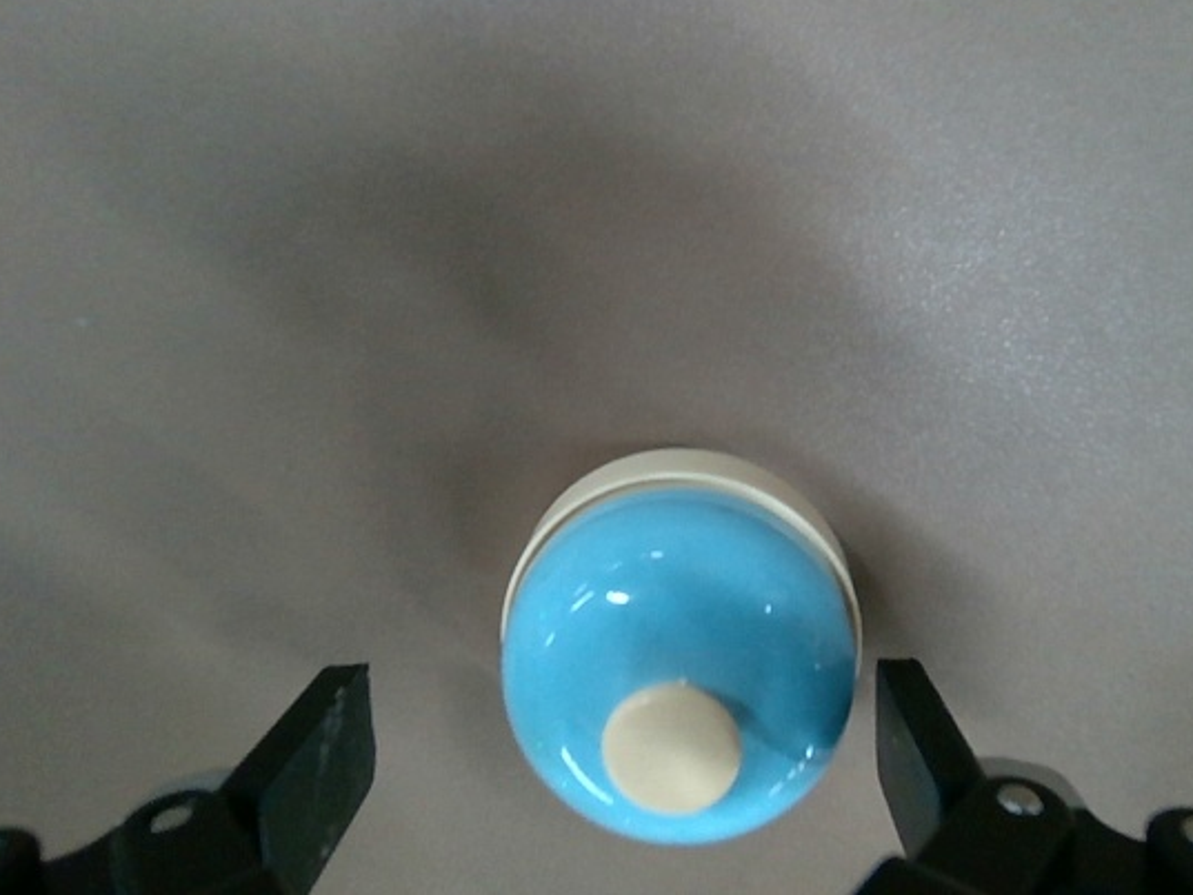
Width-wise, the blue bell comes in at 0.056 m.
